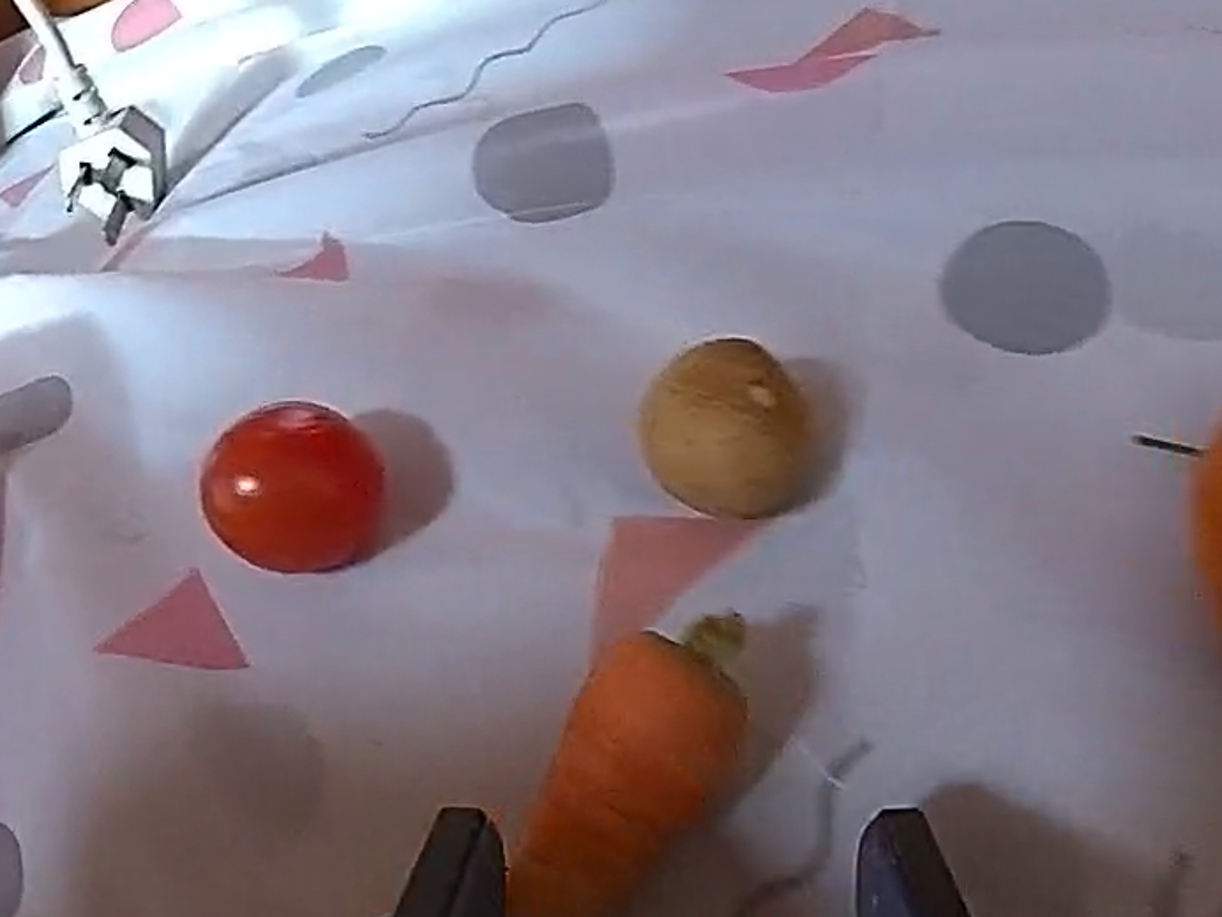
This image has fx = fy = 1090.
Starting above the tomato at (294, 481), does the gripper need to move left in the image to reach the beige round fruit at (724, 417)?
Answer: no
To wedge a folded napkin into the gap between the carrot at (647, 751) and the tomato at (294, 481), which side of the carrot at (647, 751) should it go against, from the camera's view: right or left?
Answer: left
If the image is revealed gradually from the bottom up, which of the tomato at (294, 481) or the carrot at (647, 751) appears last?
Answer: the tomato
